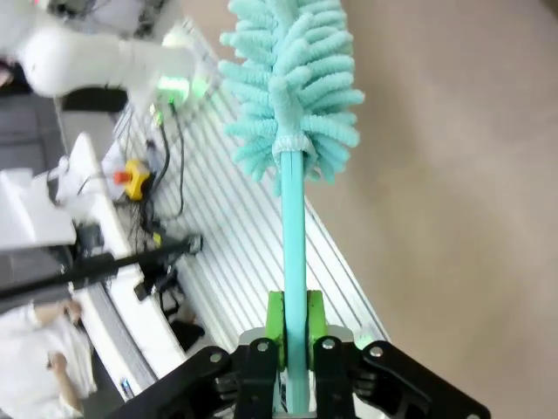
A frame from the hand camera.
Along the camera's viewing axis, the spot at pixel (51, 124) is three hundred five centimetres out.
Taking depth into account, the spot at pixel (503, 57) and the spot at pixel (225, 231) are fifty-nine centimetres apart.
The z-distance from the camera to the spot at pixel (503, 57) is twenty-four centimetres.
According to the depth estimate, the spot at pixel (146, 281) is seventy-two centimetres from the camera.
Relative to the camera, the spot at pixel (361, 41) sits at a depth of thirty-four centimetres.
